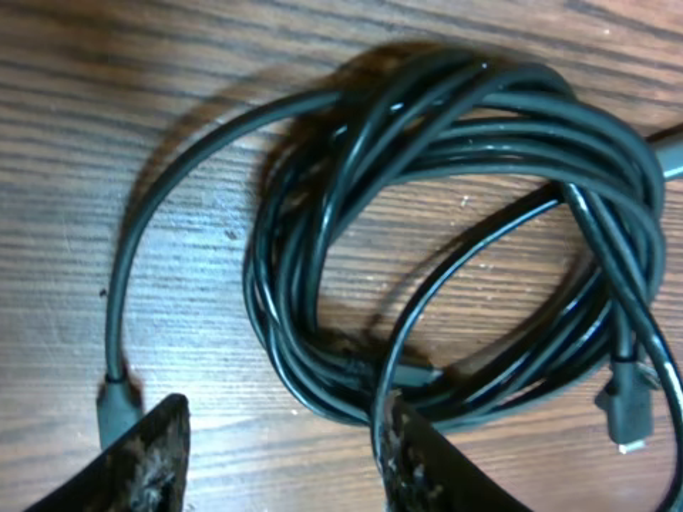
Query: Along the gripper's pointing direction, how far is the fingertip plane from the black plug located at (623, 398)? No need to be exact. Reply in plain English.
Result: Along the tool axis, the black plug located at (623, 398) sits beyond the tool tip by 35 mm.
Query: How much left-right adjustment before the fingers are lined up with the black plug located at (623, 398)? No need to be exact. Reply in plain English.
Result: In the left-right direction, the black plug located at (623, 398) is displaced from the claw by 102 mm right.
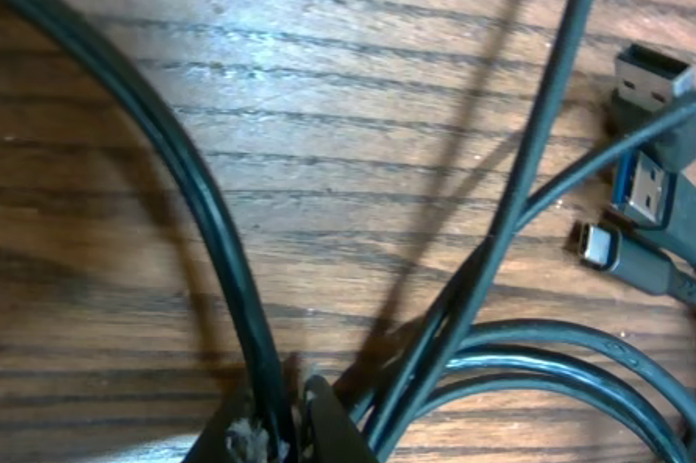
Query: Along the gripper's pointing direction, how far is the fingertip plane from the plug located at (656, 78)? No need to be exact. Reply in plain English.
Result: Along the tool axis, the plug located at (656, 78) sits beyond the tool tip by 30 mm.
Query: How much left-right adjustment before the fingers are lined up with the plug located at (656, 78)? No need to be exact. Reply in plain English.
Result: In the left-right direction, the plug located at (656, 78) is displaced from the claw by 73 mm right.
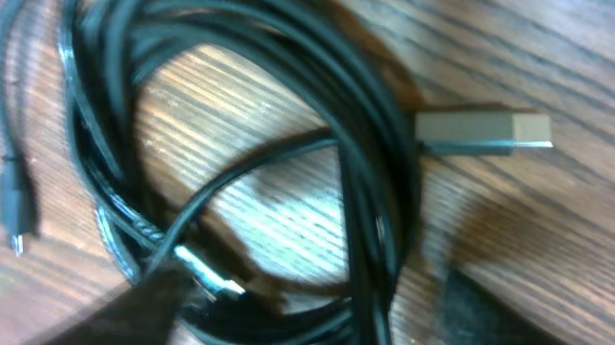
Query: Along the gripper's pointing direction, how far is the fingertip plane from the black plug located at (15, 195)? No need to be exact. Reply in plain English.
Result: Along the tool axis, the black plug located at (15, 195) sits beyond the tool tip by 51 mm.
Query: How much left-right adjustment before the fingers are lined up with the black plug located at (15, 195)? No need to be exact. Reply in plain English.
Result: In the left-right direction, the black plug located at (15, 195) is displaced from the claw by 126 mm left.
